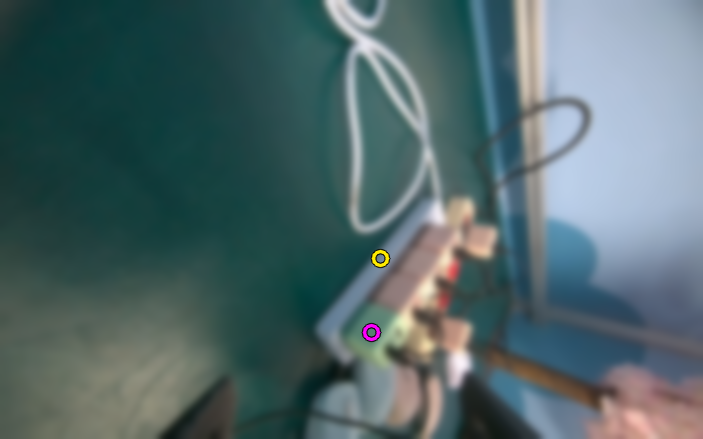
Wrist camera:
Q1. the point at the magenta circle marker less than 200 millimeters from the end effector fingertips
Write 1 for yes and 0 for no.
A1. 1

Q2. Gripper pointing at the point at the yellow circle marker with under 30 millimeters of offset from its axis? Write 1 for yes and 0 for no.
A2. 0

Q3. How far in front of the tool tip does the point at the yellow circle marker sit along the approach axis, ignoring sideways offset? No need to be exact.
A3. Around 166 millimeters to go.

